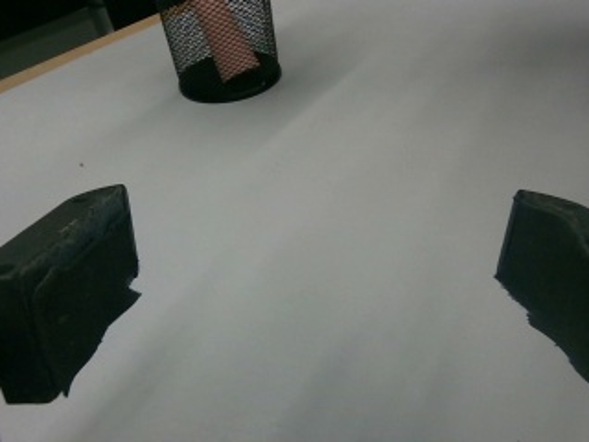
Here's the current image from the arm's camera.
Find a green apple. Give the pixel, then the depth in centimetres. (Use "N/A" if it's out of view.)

N/A

How much farther into the scene does the point at x=545, y=46 lie than the point at x=389, y=372, in centimetres?

about 18 cm

At what distance from the camera does the point at x=288, y=150 appear, in centimetres?

about 25 cm

Is the cup further away from the camera than the point at x=208, y=196? Write 1 for yes and 0 for no. (Use "N/A" if it's out of view.)

1

